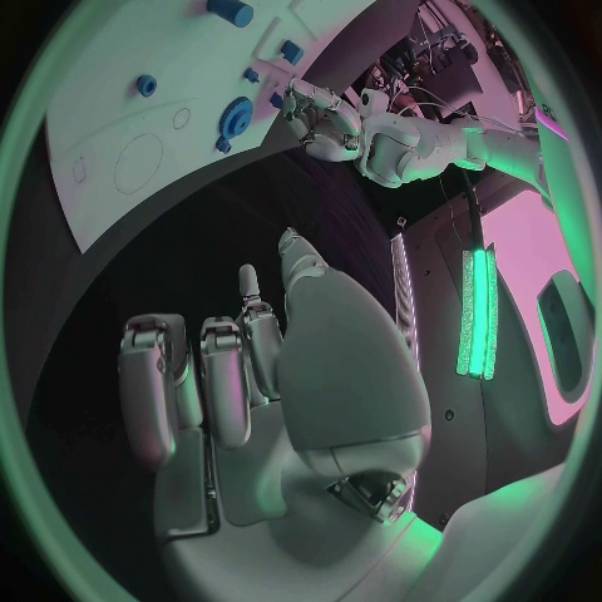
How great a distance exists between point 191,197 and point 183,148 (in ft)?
0.439

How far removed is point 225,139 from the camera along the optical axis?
0.211 metres

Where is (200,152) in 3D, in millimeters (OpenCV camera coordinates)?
(-147, -180, 194)

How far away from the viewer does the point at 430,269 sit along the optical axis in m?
1.635

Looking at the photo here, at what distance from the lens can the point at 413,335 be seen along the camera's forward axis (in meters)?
1.383

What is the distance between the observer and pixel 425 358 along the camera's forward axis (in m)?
1.171

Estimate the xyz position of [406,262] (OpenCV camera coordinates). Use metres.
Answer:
(1.535, -0.422, 2.039)

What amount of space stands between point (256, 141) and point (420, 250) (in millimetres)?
2457

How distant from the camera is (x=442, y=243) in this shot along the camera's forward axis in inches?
65.52

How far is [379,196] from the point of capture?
7.827 ft

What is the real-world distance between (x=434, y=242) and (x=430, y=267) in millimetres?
423

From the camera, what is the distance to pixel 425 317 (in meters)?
1.378

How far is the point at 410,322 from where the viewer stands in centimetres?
148.1

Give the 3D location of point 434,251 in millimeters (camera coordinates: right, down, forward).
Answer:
(1776, -507, 1716)

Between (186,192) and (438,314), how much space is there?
1.889m

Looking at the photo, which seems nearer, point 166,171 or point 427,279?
point 166,171

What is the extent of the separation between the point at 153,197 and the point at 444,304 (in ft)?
6.520

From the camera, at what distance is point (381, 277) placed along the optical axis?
165.8cm

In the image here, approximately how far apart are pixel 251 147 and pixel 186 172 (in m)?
0.184
